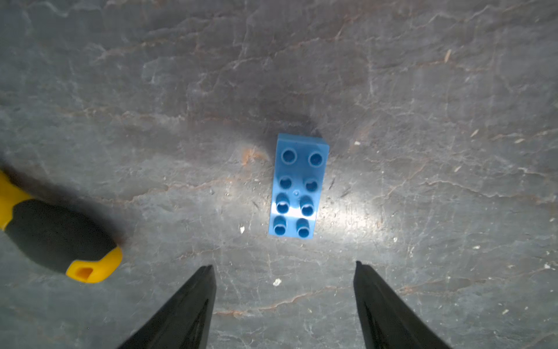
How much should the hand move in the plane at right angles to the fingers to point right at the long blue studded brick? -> Right by 1.2 centimeters; up by 4.3 centimeters
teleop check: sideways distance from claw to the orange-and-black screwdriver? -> Left by 15.7 centimeters
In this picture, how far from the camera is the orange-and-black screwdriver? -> 13.5 centimeters
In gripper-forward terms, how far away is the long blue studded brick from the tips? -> 4.6 centimeters
